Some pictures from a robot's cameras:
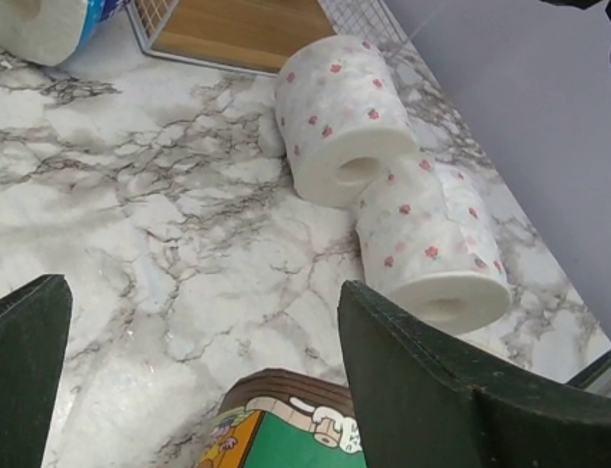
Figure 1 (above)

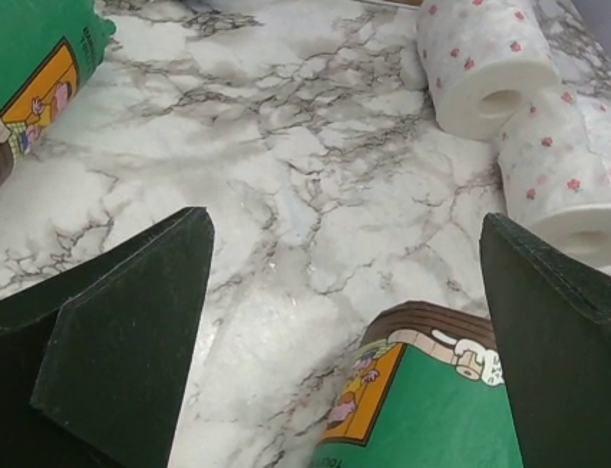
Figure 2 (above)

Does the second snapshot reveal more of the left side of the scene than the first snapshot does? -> yes
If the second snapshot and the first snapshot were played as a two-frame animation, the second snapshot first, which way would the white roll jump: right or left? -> left
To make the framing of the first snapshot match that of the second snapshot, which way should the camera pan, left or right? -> left
